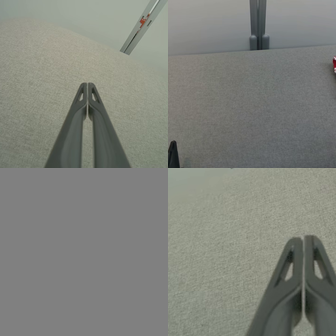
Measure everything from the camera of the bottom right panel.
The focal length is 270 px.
sensor-to-spot at pixel column 284, row 216 distance (metres) = 0.29
the spot at pixel column 228, row 176 distance from viewpoint (metres) = 0.45
distance from the spot at pixel column 284, row 216 to the spot at pixel column 218, row 192 (metres) = 0.15
the spot at pixel column 196, row 305 depth estimate (metres) = 0.26
additional distance the spot at pixel column 218, row 192 beyond the spot at pixel column 204, row 305 (metres) = 0.15
the spot at pixel column 196, row 305 to the spot at pixel column 204, row 305 straight line (metres) = 0.01
the spot at pixel column 184, row 285 or the spot at pixel column 194, row 212 in front = spot at pixel column 184, row 285
